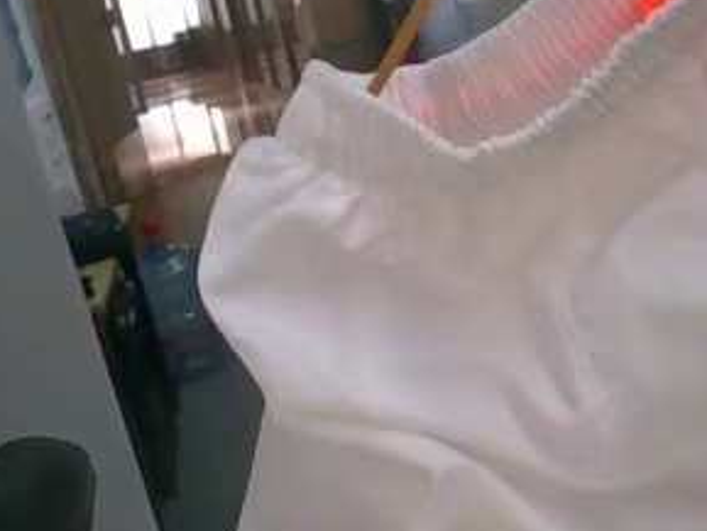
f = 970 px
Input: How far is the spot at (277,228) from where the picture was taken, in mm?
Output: 267 millimetres
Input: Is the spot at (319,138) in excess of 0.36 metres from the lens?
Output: Nope
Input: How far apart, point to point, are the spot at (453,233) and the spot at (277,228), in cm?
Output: 4.8 centimetres
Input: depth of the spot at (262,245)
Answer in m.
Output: 0.268 metres
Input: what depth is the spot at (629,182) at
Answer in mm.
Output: 244 millimetres
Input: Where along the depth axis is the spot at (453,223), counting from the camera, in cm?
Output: 25.8 centimetres
